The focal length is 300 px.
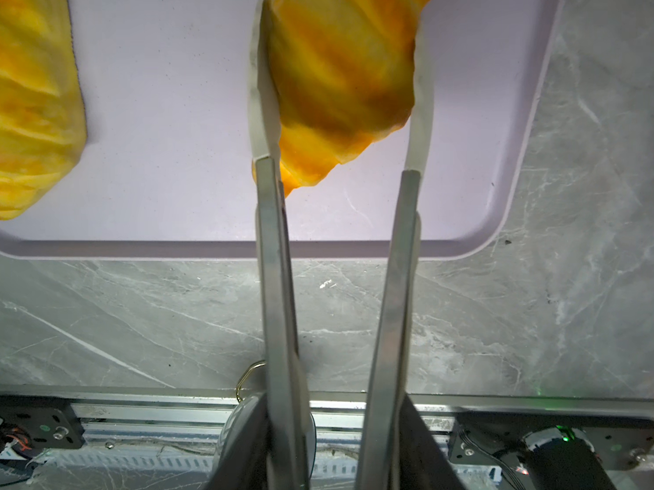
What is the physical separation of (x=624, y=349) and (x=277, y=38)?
35.4cm

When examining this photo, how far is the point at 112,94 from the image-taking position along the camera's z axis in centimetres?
17.9

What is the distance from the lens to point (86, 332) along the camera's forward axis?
0.279m

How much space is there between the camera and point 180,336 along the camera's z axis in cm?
27.5

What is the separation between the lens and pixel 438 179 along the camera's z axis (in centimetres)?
19.4

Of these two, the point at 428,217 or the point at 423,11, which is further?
the point at 428,217

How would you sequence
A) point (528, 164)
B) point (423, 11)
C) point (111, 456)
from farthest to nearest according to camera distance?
point (111, 456) → point (528, 164) → point (423, 11)

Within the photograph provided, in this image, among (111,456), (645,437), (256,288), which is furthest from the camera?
(111,456)

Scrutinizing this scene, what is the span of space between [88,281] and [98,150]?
113 mm

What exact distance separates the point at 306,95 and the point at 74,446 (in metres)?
0.448

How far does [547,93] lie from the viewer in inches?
6.66

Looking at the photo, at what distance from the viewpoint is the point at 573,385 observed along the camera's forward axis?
0.281 m

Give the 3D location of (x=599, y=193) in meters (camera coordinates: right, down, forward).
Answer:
(0.183, -0.033, 0.195)

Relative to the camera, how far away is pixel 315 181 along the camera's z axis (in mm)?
142

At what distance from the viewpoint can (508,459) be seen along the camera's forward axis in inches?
11.97

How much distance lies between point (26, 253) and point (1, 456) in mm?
298

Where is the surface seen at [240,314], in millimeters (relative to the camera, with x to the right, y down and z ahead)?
(-74, 56, 259)

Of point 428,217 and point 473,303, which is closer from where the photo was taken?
point 428,217

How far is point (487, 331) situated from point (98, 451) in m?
0.447

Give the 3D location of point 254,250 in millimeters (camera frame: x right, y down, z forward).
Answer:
(-53, 3, 222)

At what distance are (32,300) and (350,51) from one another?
325 millimetres

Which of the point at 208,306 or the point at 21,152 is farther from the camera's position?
the point at 208,306

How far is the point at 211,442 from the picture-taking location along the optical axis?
0.342m
